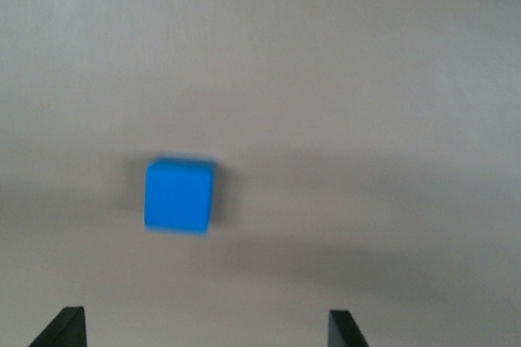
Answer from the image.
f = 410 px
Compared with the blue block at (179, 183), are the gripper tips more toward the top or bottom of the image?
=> bottom
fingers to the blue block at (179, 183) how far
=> about 0.167 m
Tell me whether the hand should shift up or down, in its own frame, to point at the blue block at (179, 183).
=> up
